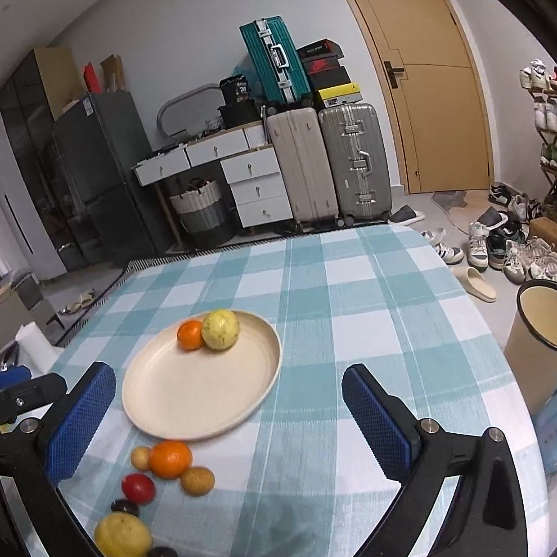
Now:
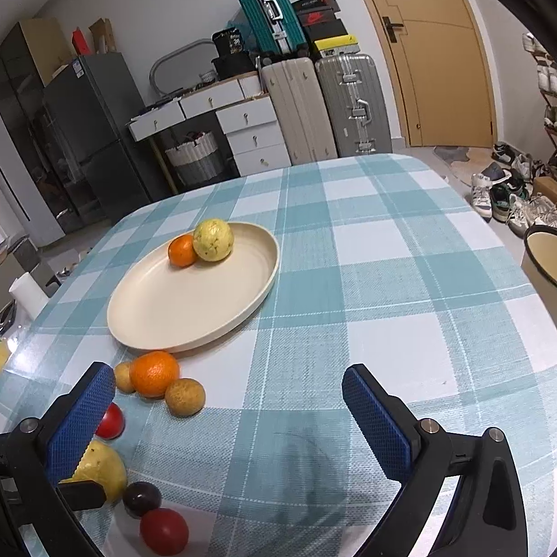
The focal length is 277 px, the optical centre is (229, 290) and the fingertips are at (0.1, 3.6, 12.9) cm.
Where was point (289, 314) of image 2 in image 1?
[288, 409]
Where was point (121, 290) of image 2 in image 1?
[133, 369]
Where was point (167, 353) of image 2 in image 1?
[182, 444]
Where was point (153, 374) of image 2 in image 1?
[169, 462]
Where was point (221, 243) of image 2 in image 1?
[228, 335]
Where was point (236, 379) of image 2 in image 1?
[241, 467]
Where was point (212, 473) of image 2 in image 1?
[221, 539]
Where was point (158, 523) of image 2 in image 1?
out of view
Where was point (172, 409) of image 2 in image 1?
[187, 489]
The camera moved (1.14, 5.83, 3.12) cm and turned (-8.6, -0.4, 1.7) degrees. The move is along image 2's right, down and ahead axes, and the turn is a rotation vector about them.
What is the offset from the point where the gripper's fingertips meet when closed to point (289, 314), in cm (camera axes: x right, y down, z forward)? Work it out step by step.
In image 1: (288, 409)
Lens distortion: too large to triangulate
Depth by eye ~ 24.3 cm
Right of the camera = (x - centre x) * depth / focal length = (289 - 229) * 24.3 / 277 = 5.3 cm
Down from the camera = (y - centre y) * depth / focal length = (314 - 290) * 24.3 / 277 = 2.1 cm
From the fingertips = (right, down, depth) - fingertips = (5.3, 2.1, 24.3) - (0.1, 3.6, 12.9) = (5.2, -1.5, 11.4) cm
Between the fingers? no
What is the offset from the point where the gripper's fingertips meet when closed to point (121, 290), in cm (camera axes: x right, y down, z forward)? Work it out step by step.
In image 1: (133, 369)
Lens distortion: too large to triangulate
Depth by eye ~ 33.2 cm
Right of the camera ~ -13.6 cm
Down from the camera ~ 0.0 cm
From the fingertips = (right, down, depth) - fingertips = (-13.6, 0.0, 33.2) - (0.1, 3.6, 12.9) = (-13.7, -3.6, 20.3) cm
Between the fingers? no
